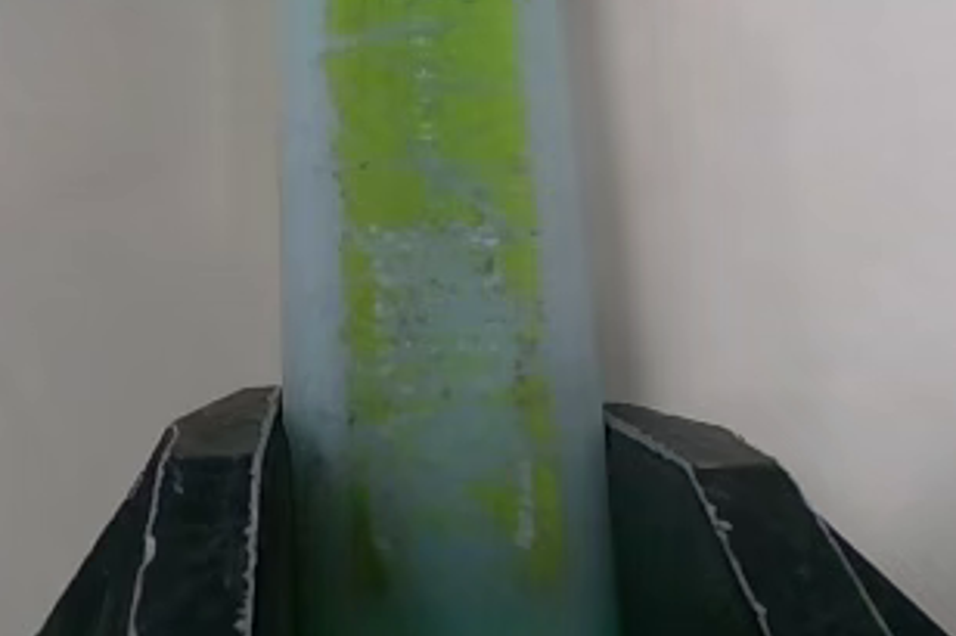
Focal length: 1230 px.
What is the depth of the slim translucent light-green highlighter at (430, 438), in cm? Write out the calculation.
Actual size ≈ 2.2 cm
Endpoints: (290, 442), (604, 434)
Apparent size = sqrt((604 - 290)^2 + (442 - 434)^2) = 314 px
Depth = focal length * actual size / apparent size = 1230 * 2.2 / 314 = 8.6 cm
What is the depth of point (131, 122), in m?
0.116
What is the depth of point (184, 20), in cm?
12.0
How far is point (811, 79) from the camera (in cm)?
12.1
